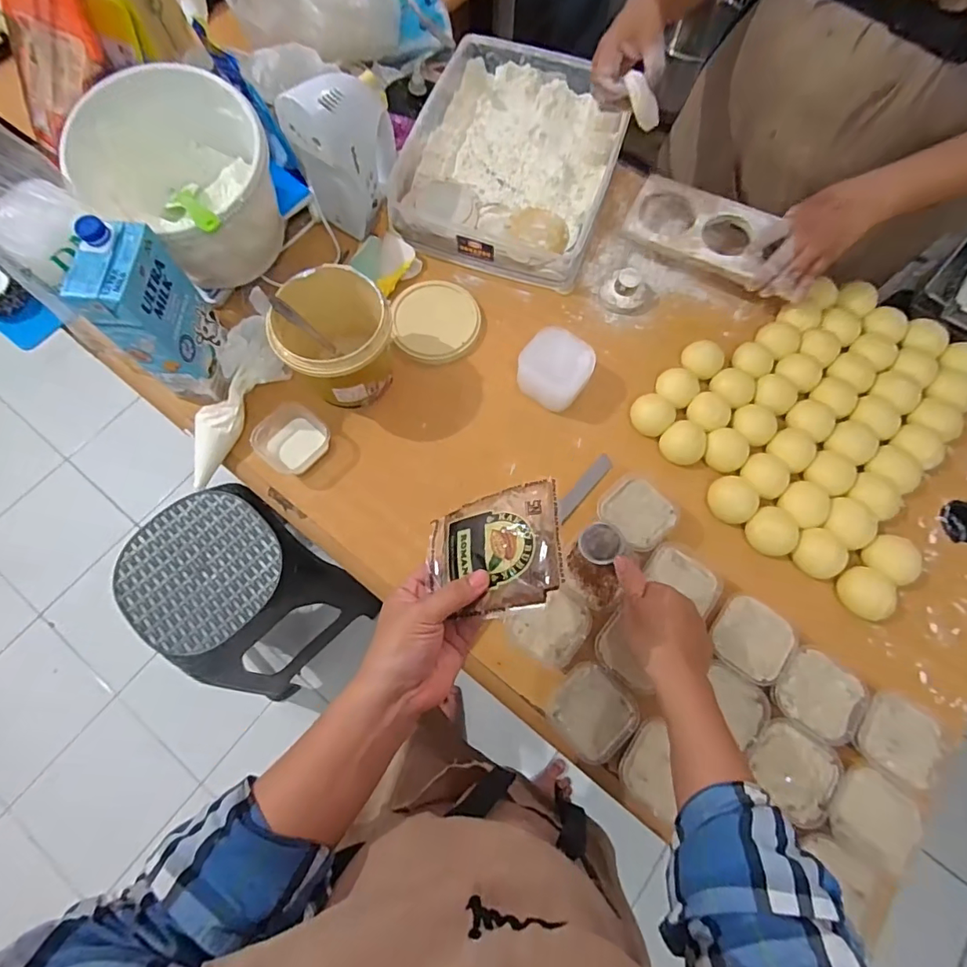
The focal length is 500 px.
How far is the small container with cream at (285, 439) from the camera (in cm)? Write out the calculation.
Opposite edges: (267, 463), (315, 415)
True size ≈ 8.4 cm
Size in the image = √((315 − 267)² + (463 − 415)²) = 68 px
Depth = focal length × true size ÷ size in the image = 500 × 8.4 ÷ 68 = 61.8 cm
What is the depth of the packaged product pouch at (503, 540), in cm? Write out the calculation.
Opposite edges: (495, 493), (495, 616)
True size ≈ 9.1 cm
Size in the image = 616 − 493 = 123 px
Depth = focal length × true size ÷ size in the image = 500 × 9.1 ÷ 123 = 37.0 cm
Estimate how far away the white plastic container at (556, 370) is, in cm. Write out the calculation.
Opposite edges: (577, 336), (531, 399)
True size ≈ 9.8 cm
Size in the image = √((577 − 531)² + (399 − 336)²) = 78 px
Depth = focal length × true size ÷ size in the image = 500 × 9.8 ÷ 78 = 62.8 cm
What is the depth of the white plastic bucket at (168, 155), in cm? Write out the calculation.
Opposite edges: (75, 105), (281, 252)
True size ≈ 30.7 cm
Size in the image = √((281 − 75)² + (252 − 105)²) = 253 px
Depth = focal length × true size ÷ size in the image = 500 × 30.7 ÷ 253 = 60.7 cm
